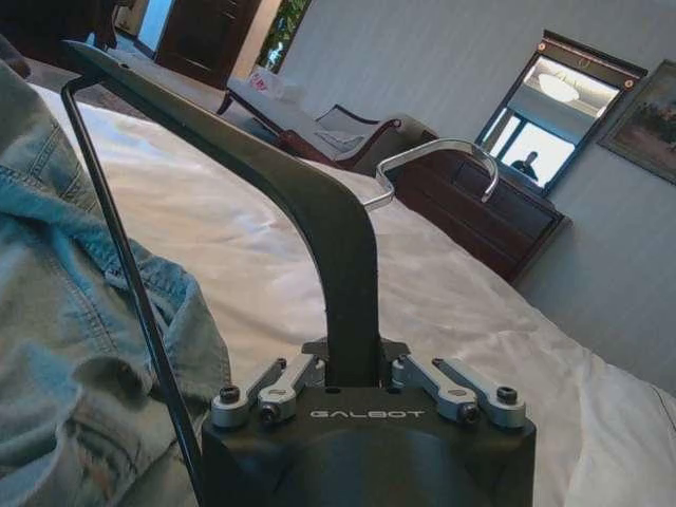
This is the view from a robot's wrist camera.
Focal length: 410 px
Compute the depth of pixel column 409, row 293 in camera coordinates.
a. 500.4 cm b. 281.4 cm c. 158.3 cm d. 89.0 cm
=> d
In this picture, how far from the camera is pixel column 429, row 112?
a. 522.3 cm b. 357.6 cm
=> b
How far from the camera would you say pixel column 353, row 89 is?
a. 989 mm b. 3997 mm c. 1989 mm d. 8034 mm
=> b
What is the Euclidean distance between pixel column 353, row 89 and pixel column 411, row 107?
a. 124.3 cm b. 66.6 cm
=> b
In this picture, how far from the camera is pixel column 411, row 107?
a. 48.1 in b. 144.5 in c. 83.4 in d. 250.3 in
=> b
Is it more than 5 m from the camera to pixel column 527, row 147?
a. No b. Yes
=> a
